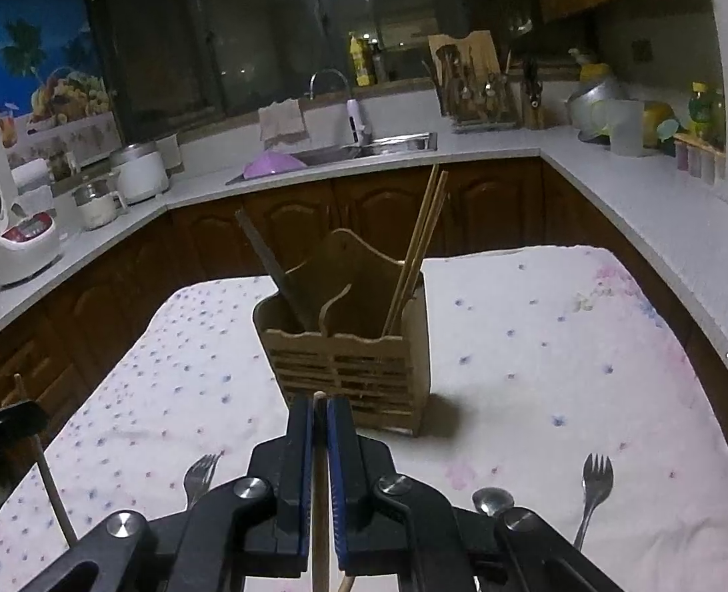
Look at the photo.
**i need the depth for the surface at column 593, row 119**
approximately 104.1 cm

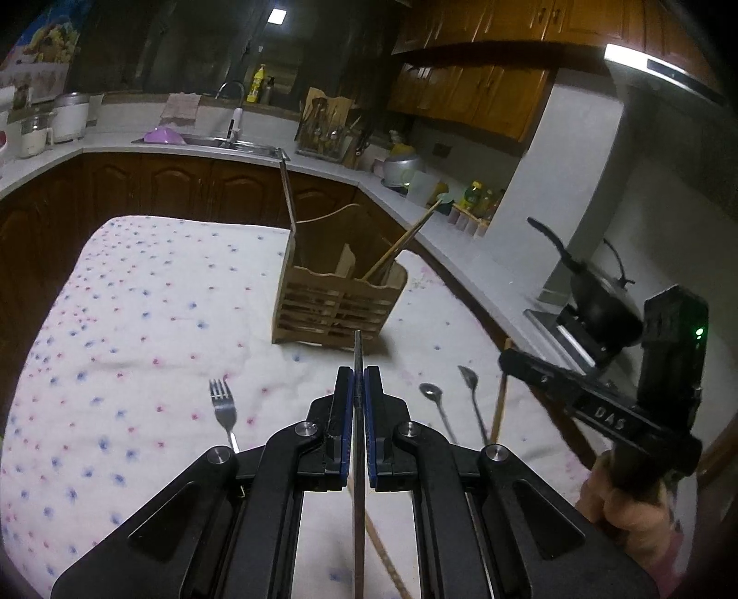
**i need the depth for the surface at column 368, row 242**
approximately 37.2 cm

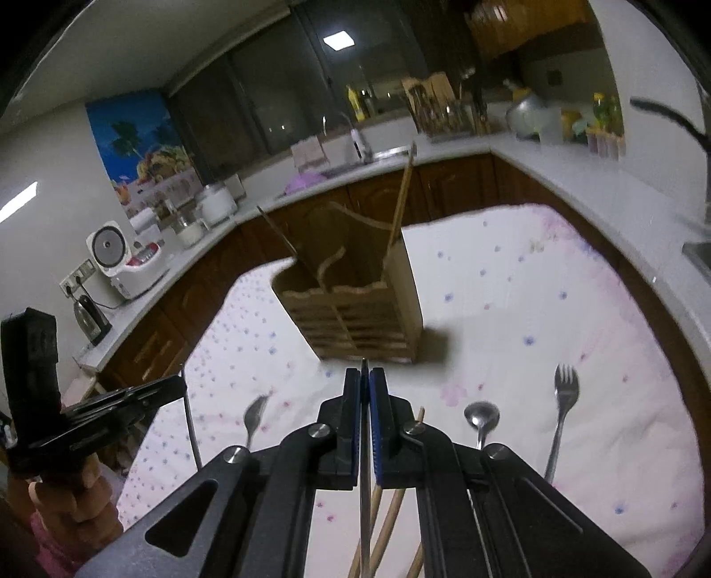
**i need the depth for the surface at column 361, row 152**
approximately 146.6 cm

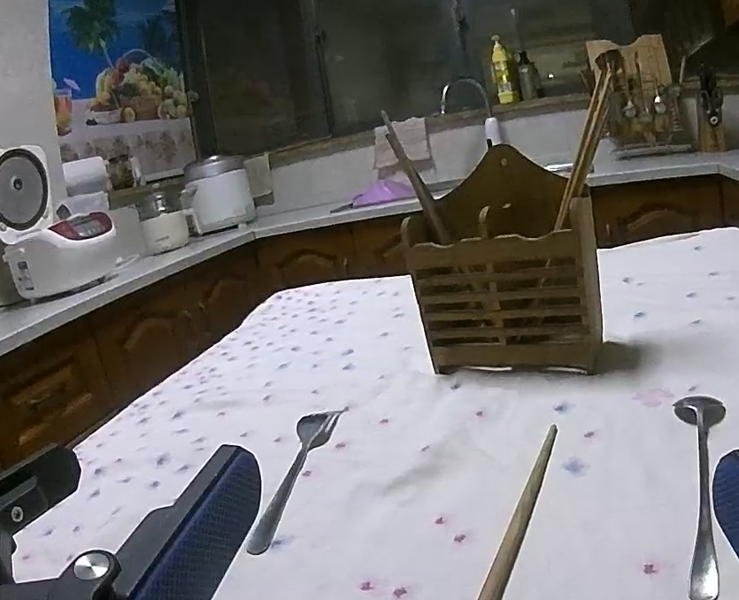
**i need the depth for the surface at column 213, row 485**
approximately 9.7 cm

